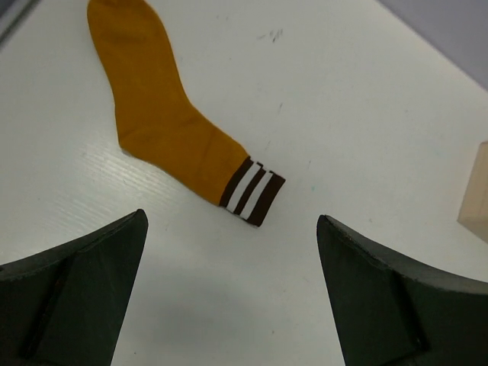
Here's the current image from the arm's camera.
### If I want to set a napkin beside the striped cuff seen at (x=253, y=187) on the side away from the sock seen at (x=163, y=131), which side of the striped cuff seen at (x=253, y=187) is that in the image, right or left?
Right

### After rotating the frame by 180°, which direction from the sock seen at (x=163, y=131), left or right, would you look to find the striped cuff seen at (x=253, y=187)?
Left

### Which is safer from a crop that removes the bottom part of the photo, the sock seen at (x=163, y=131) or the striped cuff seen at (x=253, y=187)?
The sock

